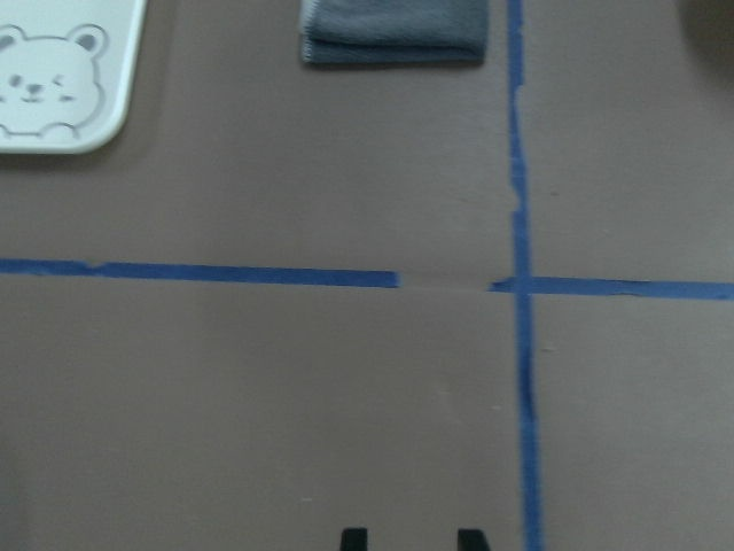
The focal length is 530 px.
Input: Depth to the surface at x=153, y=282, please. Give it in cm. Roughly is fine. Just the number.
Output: 32
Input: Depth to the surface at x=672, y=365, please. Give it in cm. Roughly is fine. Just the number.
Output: 29
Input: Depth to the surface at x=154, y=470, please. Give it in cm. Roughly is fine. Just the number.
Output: 30
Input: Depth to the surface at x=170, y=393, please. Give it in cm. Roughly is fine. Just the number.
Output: 31
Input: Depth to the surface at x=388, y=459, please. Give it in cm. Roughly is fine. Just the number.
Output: 29
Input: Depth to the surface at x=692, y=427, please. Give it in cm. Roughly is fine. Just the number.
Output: 28
